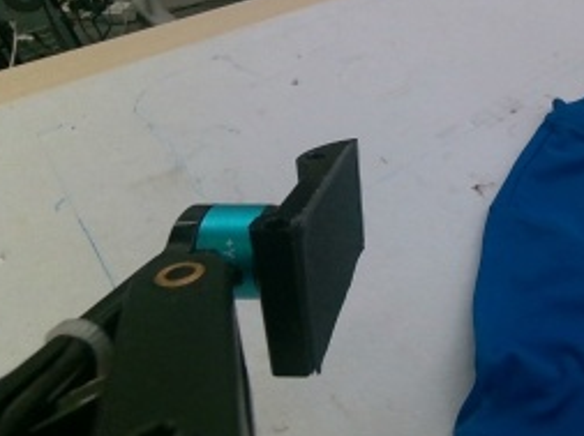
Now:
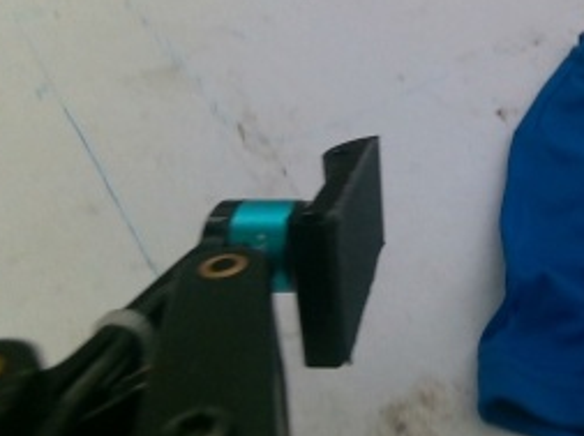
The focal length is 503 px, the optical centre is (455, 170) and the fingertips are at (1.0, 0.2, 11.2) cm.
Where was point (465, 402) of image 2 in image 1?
out of view
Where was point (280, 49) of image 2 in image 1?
[272, 142]
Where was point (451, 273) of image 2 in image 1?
[428, 356]
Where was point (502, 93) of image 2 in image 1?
[479, 167]
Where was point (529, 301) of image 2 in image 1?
[500, 382]
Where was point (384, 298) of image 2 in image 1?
[366, 385]
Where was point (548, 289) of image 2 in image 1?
[518, 369]
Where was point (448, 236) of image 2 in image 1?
[426, 319]
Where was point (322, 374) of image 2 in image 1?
out of view
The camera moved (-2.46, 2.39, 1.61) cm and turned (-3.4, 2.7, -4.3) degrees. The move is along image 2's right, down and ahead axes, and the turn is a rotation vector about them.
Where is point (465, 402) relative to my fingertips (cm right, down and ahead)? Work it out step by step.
Same point in image 1: out of view, so can't triangulate
Depth by eye ≈ 16.6 cm
Right of the camera = (x − centre x) × depth / focal length = (465 − 455) × 16.6 / 503 = 0.3 cm
Down from the camera = (y − centre y) × depth / focal length = (402 − 170) × 16.6 / 503 = 7.7 cm
From the fingertips = (right, down, depth) − fingertips = (0.3, 7.7, 16.6) − (1.0, 0.2, 11.2) = (-0.7, 7.5, 5.4) cm
Is that point where the fingertips would close? no
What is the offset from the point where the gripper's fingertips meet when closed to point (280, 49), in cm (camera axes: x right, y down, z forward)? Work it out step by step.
Same point in image 1: (272, 142)
Lens distortion: small
Corrected for the turn = (272, 142) rotated by (3.4, -2.7, 4.3) degrees = (247, 96)
Parallax in y = 96 − 49 = 47 px
Pixels from centre = 96 − 170 = -74 px
Depth = (focal length × move down − pixels from centre × move ahead) / parallax = (503 × 2.39 − (-74) × 1.61) / 47 = (1202.17 − (-119.14)) / 47 = 1321.31 / 47 = 28.1 cm
Right of the camera = (x − centre x) × depth / focal length = (280 − 455) × 28.1 / 503 = -9.8 cm
Down from the camera = (y − centre y) × depth / focal length = (49 − 170) × 28.1 / 503 = -6.8 cm
From the fingertips = (right, down, depth) − fingertips = (-9.8, -6.8, 28.1) − (1.0, 0.2, 11.2) = (-10.8, -7.0, 16.9) cm
Is that point where the fingertips would close? no
